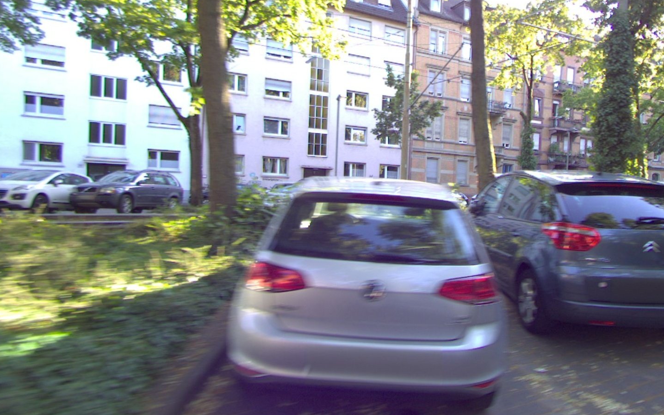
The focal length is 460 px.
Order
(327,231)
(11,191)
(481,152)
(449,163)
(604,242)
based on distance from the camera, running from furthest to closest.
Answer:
(449,163), (11,191), (481,152), (604,242), (327,231)

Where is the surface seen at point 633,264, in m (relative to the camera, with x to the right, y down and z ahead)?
(2.76, 0.51, 3.94)

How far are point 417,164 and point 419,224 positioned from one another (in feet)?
121

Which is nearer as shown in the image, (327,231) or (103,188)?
(327,231)

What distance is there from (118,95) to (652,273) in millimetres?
31561

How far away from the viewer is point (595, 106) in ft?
38.1

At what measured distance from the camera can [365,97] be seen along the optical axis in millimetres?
36691

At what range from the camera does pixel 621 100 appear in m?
11.4

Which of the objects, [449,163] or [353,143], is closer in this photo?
[353,143]

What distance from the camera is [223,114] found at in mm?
7430

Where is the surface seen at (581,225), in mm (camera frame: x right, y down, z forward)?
(2361, 159, 4096)

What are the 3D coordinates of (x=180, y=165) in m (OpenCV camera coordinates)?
(-10.01, -2.70, 31.48)

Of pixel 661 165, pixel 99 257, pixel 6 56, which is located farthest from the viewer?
pixel 661 165

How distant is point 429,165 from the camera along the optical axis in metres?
39.5

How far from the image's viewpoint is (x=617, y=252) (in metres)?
3.93

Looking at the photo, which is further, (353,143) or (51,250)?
(353,143)

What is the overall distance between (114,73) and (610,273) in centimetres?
3168

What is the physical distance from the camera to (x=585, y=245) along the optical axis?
13.0ft

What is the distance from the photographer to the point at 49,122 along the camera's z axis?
28.5m

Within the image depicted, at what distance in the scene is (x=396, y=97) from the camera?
2342cm

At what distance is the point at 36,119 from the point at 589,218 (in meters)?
31.4

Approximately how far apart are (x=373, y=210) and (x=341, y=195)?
0.74ft

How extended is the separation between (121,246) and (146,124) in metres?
26.9
